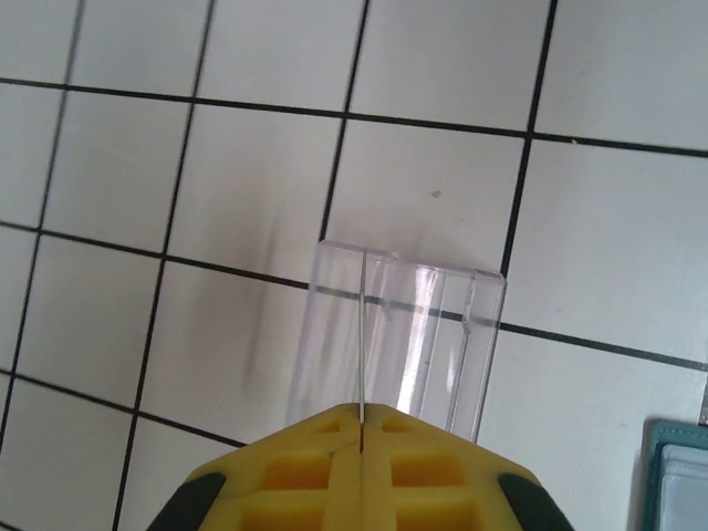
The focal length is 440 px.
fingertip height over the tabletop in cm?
The tips are 14.5 centimetres up.
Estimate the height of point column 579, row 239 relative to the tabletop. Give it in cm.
Its height is 0.0 centimetres.
